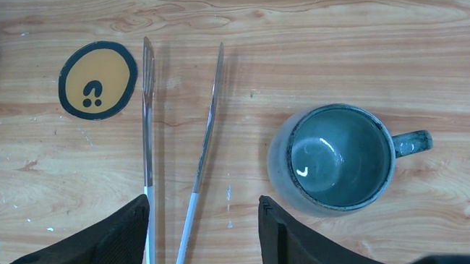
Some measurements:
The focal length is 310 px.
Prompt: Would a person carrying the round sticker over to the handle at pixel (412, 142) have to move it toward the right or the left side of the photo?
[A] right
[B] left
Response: A

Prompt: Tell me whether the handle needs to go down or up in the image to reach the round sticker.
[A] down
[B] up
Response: B

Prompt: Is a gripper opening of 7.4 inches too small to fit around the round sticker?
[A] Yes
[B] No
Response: B

